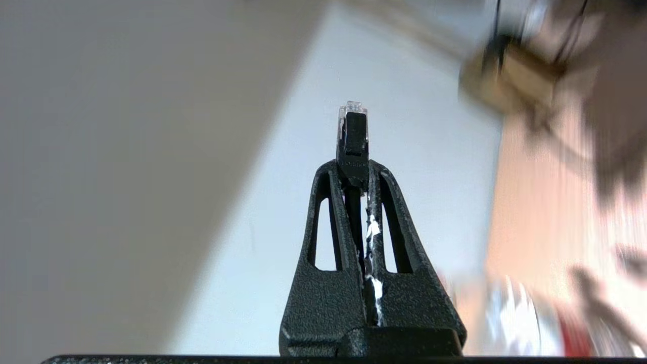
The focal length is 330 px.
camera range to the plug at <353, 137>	0.118 m.
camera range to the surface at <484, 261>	0.500 m.
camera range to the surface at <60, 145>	0.377 m.
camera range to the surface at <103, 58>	0.417 m.
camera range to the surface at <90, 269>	0.353 m.
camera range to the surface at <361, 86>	0.528 m.
